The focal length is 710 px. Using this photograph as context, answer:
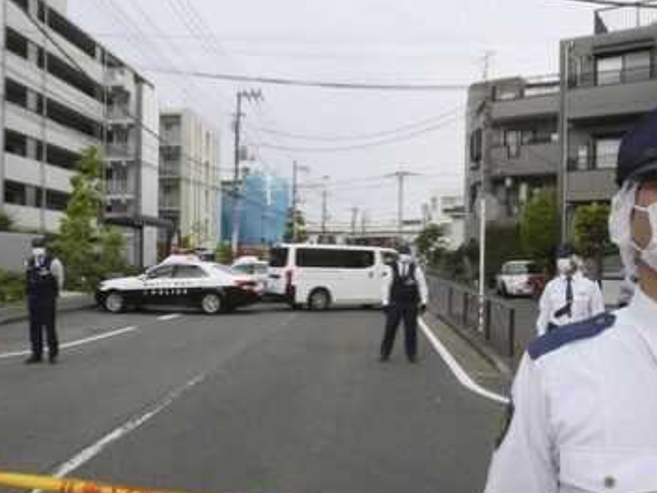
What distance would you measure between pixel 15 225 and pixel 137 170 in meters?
17.8

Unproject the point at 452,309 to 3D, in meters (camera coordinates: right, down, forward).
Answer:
(3.70, 1.86, 20.84)

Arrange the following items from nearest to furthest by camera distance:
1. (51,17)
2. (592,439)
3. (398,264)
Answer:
1. (592,439)
2. (398,264)
3. (51,17)

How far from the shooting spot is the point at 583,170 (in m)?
27.7

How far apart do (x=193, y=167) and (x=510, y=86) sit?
127 feet

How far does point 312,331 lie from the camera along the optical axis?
1485cm

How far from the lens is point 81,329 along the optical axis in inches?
597

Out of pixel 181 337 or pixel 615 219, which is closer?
pixel 615 219

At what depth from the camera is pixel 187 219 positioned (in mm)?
69732

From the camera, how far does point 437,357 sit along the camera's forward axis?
36.0ft

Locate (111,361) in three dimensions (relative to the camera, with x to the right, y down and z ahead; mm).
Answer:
(-3106, 1655, 10294)

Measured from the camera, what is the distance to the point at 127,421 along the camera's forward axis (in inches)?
254

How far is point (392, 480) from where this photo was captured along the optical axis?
467cm

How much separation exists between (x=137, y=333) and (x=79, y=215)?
16.2 meters

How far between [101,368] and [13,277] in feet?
50.5

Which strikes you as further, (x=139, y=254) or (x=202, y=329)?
(x=139, y=254)

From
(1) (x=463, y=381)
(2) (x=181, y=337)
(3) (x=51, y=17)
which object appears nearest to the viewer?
(1) (x=463, y=381)

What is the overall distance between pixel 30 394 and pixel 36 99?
38.6 m

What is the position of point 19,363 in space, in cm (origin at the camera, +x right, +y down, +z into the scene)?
(-433, 165, 1017)

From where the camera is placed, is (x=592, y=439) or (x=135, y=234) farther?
(x=135, y=234)

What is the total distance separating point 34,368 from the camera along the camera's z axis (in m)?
9.61

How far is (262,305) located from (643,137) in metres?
21.9

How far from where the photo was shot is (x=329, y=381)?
28.3ft
